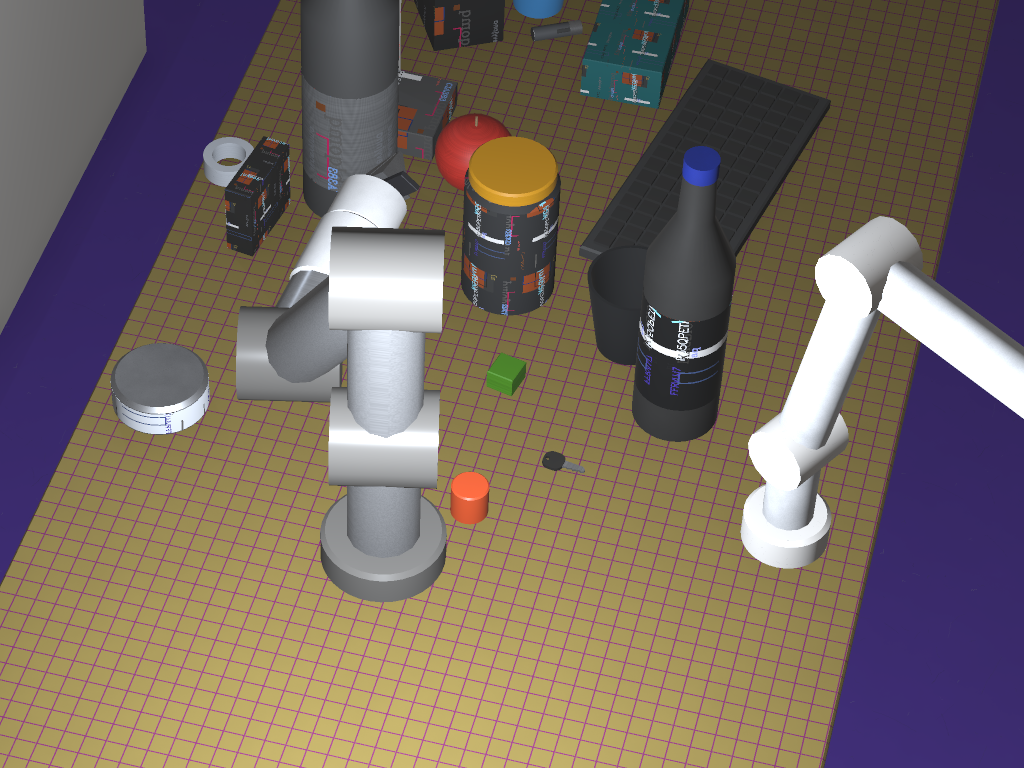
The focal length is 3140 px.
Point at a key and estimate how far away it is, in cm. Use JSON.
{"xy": [559, 462], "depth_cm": 271.8}
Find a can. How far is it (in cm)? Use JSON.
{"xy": [160, 388], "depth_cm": 271.7}
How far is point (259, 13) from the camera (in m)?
4.069
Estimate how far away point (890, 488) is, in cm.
354.2
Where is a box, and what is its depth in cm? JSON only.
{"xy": [257, 196], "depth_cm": 284.4}
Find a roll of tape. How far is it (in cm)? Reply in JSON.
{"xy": [223, 152], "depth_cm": 296.7}
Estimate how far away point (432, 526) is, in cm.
262.1
